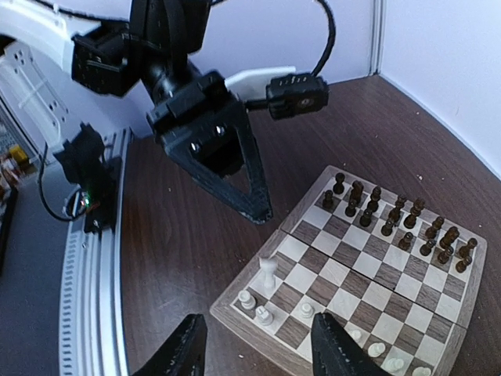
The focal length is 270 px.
wrist-cam fingertip alignment to the small cream-white pawn at pixel column 376, row 348 (centimeters; use signs: + is right and down): +12.6, +15.8
fingertip distance (the square wooden chessboard at pixel column 408, row 301) (centimeters): 25.8
